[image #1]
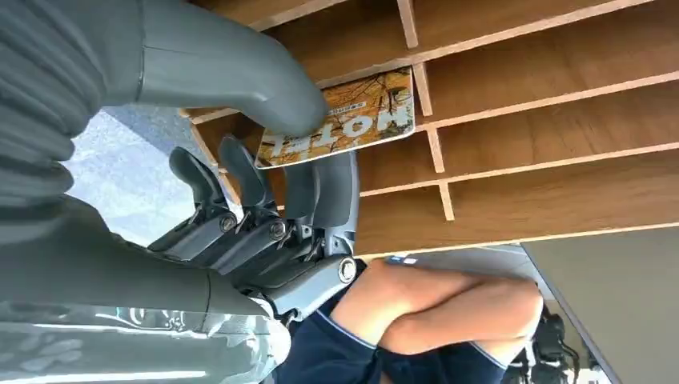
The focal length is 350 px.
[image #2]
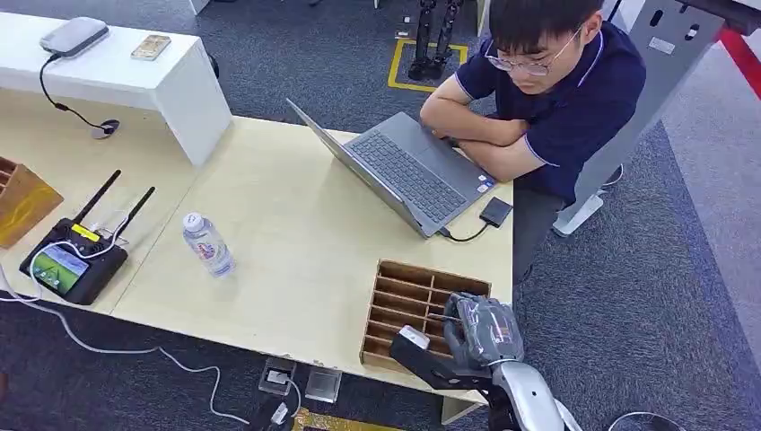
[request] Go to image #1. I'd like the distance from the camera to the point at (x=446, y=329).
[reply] 0.460 m
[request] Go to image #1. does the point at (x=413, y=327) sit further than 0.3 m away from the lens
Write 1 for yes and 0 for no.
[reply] 1
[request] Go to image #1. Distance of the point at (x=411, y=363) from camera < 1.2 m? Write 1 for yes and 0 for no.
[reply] 1
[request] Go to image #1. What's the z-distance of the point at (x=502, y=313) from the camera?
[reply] 0.464 m
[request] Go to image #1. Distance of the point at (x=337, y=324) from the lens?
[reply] 0.451 m
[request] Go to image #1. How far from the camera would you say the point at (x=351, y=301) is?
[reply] 0.458 m
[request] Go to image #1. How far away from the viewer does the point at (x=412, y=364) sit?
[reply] 0.498 m
